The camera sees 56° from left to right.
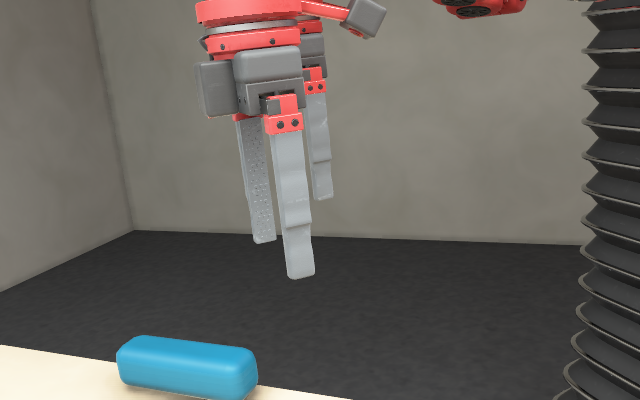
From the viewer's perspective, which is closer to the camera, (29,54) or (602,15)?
(602,15)

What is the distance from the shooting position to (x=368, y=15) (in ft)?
1.348

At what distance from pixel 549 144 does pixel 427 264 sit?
34.56 inches

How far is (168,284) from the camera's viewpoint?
10.674 ft

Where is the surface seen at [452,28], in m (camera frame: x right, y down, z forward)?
(0.689, -0.892, 3.113)

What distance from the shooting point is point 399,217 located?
3.524 m

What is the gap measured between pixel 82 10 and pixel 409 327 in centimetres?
302.3

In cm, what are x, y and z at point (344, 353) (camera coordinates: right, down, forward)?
(9.5, 59.6, 232.3)

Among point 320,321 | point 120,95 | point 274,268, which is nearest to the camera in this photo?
point 320,321

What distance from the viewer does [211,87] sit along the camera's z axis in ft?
1.268

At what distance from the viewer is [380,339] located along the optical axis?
240.0cm

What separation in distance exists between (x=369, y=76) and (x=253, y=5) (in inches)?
120.82

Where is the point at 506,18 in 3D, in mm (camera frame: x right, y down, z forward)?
(933, -908, 2995)

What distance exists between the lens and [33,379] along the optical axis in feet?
2.844

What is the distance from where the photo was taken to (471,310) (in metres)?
2.559

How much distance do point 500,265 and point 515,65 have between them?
1016 mm

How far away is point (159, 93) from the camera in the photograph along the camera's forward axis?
13.074 feet

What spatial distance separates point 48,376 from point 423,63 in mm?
2725

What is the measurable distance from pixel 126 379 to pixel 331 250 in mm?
2720

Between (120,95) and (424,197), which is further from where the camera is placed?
(120,95)

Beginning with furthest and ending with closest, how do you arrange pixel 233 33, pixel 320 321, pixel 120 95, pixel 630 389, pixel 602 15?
pixel 120 95
pixel 320 321
pixel 630 389
pixel 602 15
pixel 233 33

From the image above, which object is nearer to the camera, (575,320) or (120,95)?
(575,320)

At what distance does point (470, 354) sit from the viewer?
2.214 metres
